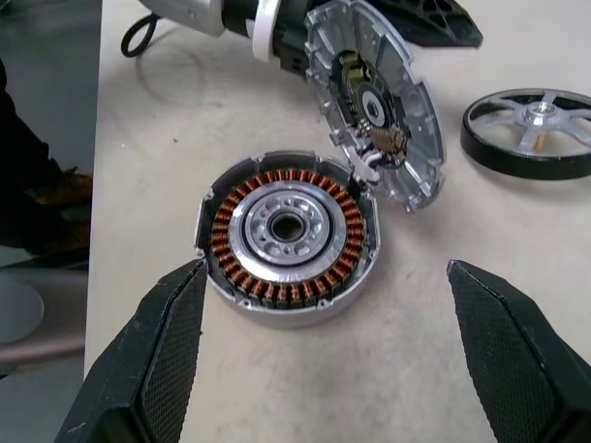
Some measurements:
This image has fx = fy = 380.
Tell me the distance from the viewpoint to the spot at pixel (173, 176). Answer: 22.9 cm
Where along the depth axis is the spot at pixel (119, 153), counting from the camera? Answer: 24.0 cm
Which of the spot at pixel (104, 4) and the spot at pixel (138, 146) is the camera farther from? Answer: The spot at pixel (104, 4)
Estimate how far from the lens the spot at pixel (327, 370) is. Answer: 17.2 cm
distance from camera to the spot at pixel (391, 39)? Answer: 11.2 cm
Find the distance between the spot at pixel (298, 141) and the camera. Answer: 23.9 cm
